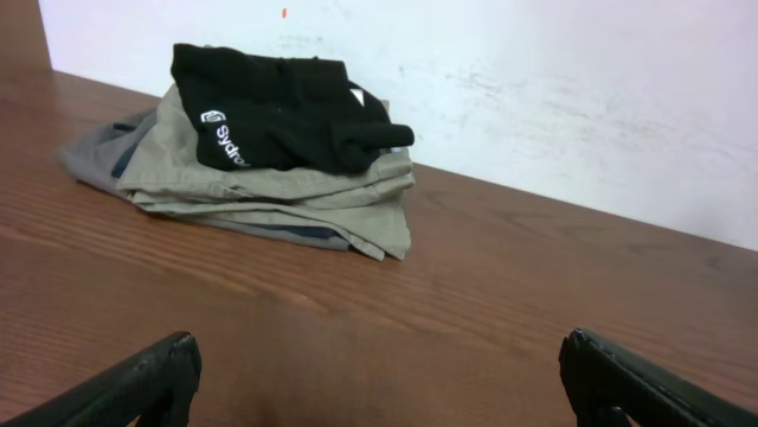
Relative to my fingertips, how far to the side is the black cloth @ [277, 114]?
left: 102 mm
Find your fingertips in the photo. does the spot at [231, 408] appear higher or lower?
lower
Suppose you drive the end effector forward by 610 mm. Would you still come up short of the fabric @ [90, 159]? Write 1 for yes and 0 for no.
0
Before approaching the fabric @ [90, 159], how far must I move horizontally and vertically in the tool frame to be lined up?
left: 282 mm, down: 43 mm
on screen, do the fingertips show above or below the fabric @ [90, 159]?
below
